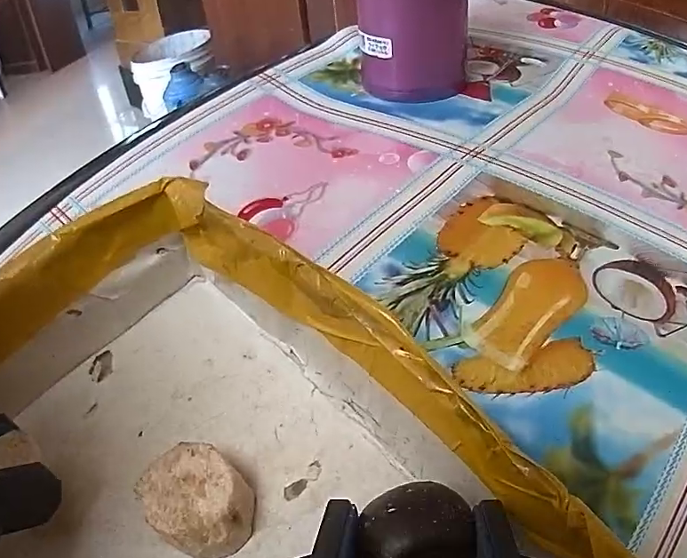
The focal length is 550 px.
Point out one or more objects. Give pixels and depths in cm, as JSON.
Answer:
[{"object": "dark round fruit", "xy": [417, 538], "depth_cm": 10.2}]

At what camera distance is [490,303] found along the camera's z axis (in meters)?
0.186

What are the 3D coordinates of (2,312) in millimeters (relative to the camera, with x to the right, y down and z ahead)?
(-113, 6, 156)

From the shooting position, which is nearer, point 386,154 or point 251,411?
point 251,411

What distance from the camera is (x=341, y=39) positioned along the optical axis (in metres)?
0.358

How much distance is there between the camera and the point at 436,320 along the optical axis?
183 mm

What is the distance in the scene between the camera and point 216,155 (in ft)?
0.921

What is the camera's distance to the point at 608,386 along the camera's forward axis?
15.5cm

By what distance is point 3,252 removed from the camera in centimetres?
24.4

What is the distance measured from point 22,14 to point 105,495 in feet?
12.727

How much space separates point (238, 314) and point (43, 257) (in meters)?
0.070

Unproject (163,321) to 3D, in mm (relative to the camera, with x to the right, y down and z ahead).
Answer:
(-64, 13, 188)

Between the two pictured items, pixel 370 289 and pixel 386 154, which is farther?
pixel 386 154

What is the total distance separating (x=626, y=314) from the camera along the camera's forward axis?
175 mm

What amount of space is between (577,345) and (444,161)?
0.384 feet

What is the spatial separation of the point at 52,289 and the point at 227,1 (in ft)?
4.875

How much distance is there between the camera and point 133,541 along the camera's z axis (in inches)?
5.33

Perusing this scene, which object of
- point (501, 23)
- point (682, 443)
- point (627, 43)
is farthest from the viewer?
point (501, 23)
